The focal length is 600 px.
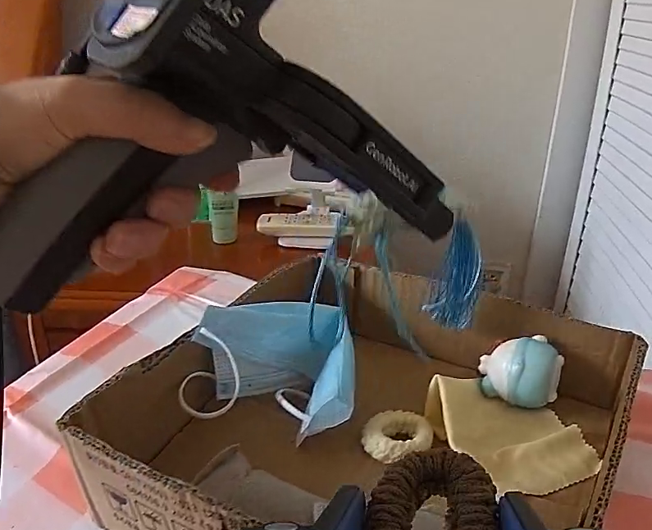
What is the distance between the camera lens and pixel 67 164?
20.7 cm

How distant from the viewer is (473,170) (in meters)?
1.019

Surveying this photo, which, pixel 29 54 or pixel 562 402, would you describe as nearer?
pixel 562 402

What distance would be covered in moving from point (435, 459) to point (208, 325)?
0.757 feet

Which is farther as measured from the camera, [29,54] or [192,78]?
[29,54]

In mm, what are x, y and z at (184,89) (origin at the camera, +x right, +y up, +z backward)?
(-50, 62, -205)

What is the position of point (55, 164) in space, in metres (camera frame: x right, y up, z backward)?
(-0.100, 0.039, -0.208)

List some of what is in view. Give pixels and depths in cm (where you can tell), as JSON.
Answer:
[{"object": "white scrunchie", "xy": [398, 436], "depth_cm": 35.7}, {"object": "blue tassel", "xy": [456, 284]}, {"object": "brown knitted scrunchie", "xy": [434, 526]}, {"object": "yellow cloth", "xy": [503, 436], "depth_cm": 35.3}, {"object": "blue face mask", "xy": [282, 349], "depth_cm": 38.1}, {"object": "box", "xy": [143, 497], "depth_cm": 26.0}]

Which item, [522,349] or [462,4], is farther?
[462,4]

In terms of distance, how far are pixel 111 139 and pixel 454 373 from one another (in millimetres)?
308

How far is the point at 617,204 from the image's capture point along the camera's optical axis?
0.808m

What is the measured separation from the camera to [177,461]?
343 mm

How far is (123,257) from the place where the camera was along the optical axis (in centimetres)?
22.3

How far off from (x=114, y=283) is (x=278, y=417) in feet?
1.390

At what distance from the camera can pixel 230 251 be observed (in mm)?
788

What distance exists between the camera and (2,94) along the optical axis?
7.87 inches

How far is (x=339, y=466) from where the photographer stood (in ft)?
1.089

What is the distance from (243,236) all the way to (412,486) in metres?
0.704
